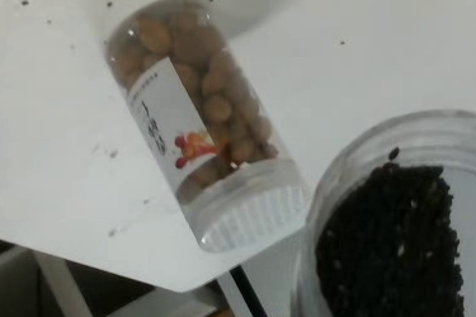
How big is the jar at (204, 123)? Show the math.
Real size ≈ 13.1 cm
Opposite edges: (145, 8), (263, 236)
Size in the image = sqrt((263 - 145)^2 + (236 - 8)^2) = 257 px
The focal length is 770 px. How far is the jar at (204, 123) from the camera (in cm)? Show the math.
Distance = focal length * real size / size in the image = 770 * 13.1 / 257 = 39.2 cm
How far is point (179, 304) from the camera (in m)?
1.30
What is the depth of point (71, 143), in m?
0.48
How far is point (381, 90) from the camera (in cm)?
64.4
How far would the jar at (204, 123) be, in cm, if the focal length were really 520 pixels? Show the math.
Distance = focal length * real size / size in the image = 520 * 13.1 / 257 = 26.5 cm
